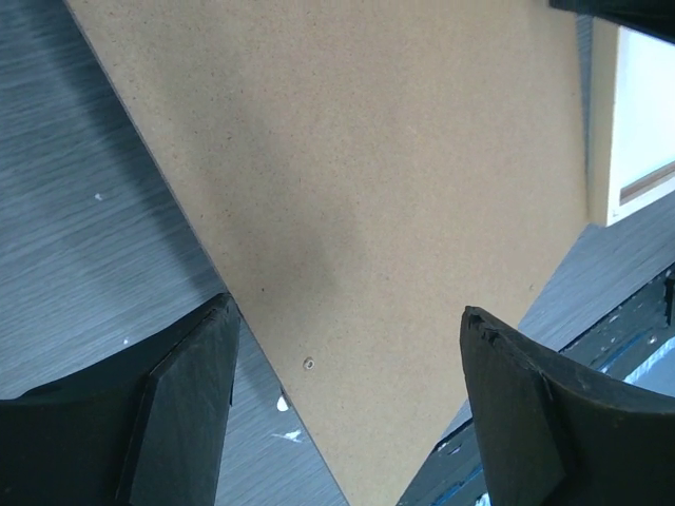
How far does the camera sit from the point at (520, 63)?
Estimated at 0.289 m.

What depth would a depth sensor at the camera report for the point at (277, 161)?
That's 0.217 m.

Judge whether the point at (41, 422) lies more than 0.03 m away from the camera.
yes

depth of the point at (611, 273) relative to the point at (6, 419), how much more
Depth difference is 0.378 m.

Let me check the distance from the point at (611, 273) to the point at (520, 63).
Roughly 0.248 m in a straight line.

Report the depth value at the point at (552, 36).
Looks like 0.297 m.

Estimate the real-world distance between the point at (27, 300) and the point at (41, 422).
Estimated: 0.186 m.

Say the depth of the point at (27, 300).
It's 0.209 m away.

